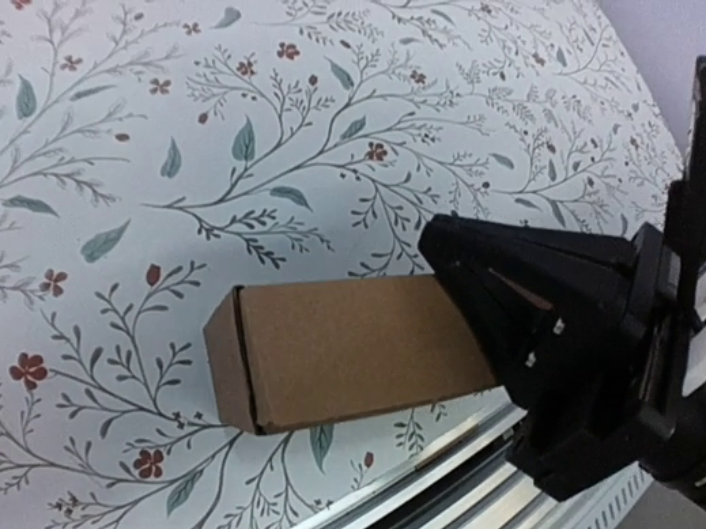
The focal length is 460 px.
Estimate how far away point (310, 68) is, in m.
0.286
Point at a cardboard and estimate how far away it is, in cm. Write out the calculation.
Position in the image: (305, 354)
Opposite edges: (336, 281), (361, 416)
Size in pixels = √((361 - 336)² + (416 - 281)²) = 137 px
Real size ≈ 4.9 cm
Depth = focal length · real size / size in pixels = 460 · 4.9 / 137 = 16.5 cm
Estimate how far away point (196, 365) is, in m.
0.226
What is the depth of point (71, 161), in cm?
21.1
